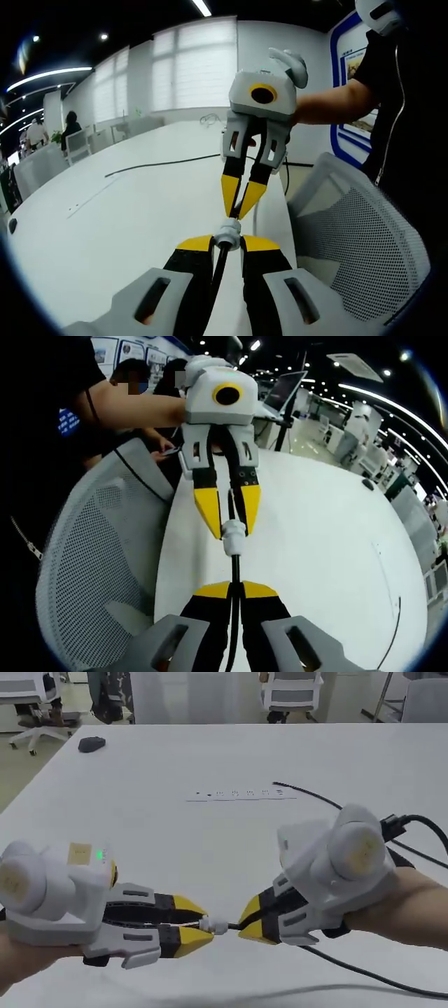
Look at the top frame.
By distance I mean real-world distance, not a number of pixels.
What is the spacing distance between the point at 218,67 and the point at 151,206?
241.6 cm

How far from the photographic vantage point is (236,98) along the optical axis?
0.15m

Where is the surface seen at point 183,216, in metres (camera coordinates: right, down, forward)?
(-0.095, 0.103, 0.309)

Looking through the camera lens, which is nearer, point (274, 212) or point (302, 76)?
point (302, 76)

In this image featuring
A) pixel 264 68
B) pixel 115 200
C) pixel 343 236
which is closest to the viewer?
pixel 264 68

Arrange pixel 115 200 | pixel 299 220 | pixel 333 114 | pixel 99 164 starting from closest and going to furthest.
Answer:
pixel 333 114, pixel 299 220, pixel 115 200, pixel 99 164

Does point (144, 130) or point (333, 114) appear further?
point (144, 130)

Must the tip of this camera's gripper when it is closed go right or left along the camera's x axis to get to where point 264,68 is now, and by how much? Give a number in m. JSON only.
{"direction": "right", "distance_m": 0.034}

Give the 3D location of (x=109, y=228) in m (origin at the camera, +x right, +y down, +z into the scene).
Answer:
(-0.267, 0.135, 0.242)

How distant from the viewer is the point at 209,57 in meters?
1.94

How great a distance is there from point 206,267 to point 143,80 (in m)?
3.33

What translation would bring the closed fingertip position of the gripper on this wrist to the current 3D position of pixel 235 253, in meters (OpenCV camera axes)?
(0.011, 0.084, 0.108)

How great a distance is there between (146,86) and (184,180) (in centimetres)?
291.6

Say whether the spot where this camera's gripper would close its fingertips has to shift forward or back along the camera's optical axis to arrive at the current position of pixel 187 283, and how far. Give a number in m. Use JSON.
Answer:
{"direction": "back", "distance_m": 0.065}

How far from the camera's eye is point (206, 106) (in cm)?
233.4

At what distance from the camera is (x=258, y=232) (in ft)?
0.87

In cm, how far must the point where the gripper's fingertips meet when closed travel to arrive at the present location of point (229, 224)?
1.6

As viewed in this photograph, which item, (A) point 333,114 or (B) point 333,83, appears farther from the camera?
(B) point 333,83

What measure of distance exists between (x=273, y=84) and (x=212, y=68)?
248.1cm

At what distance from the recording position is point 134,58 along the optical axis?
206.2 cm

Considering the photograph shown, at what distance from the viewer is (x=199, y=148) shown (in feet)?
2.54

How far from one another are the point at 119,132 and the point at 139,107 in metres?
0.68

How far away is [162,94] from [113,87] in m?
1.68

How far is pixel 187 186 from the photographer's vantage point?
42.4 centimetres

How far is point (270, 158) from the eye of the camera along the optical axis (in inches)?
6.84

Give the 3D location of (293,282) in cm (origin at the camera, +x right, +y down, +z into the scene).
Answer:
(3.1, 5.3, 4.9)

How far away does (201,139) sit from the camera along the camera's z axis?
0.97 metres
